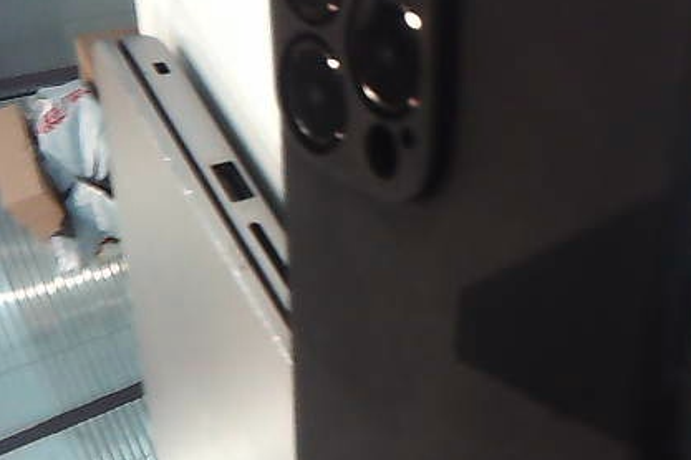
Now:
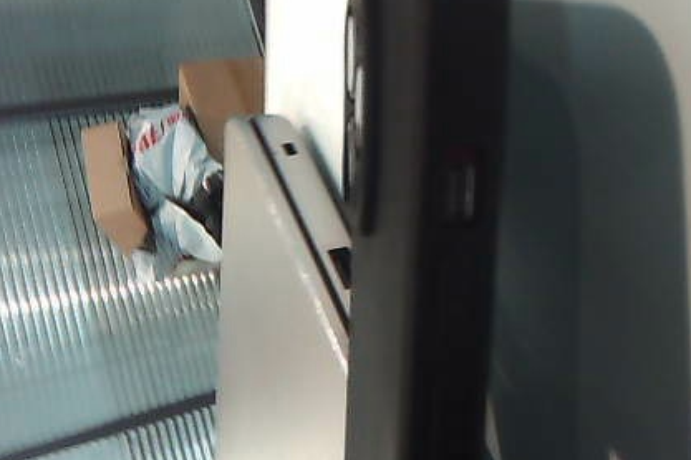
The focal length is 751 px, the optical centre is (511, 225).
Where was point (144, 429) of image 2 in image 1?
[94, 420]
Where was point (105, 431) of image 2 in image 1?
[52, 426]
